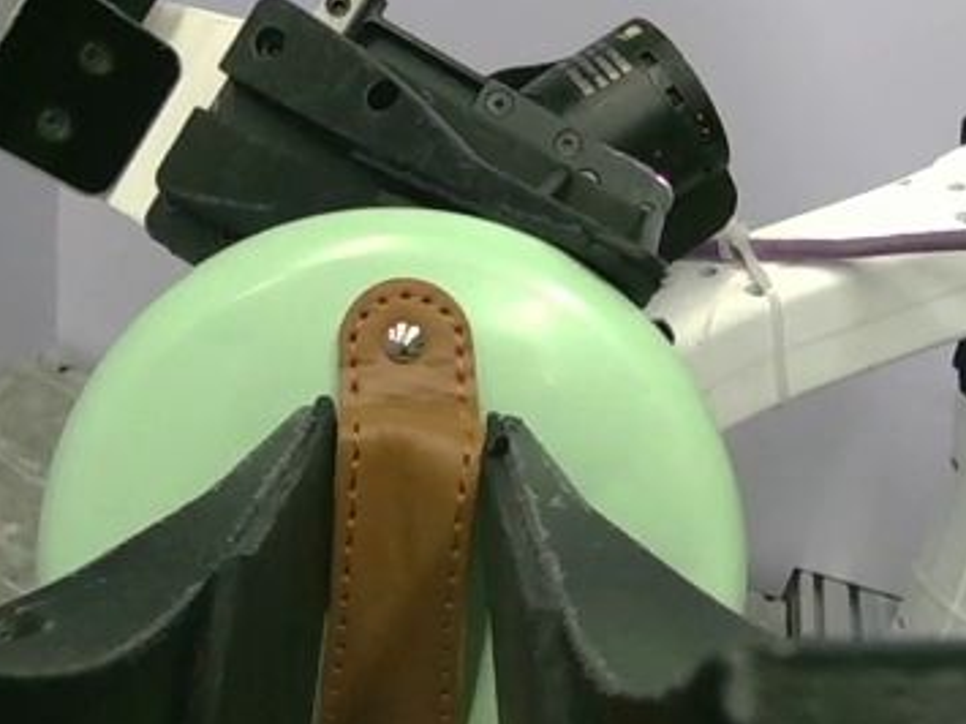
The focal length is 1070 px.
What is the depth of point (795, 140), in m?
0.761
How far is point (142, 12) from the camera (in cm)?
25.2
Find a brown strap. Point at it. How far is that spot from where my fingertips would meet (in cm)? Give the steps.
Where the fingertips would meet: pixel (408, 436), depth ~ 14.9 cm
Brown strap: pixel (409, 385), depth ~ 14.0 cm
Ahead = object depth - fingertip depth = 14.0 - 14.9 = -0.9 cm
Right of the fingertips ~ 0.0 cm
Down from the fingertips ~ -0.8 cm
Straight-line distance = sqrt(ahead**2 + right**2 + down**2) = sqrt((-0.9)**2 + 0.0**2 + (-0.8)**2) = 1.2 cm
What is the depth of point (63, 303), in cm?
100.8
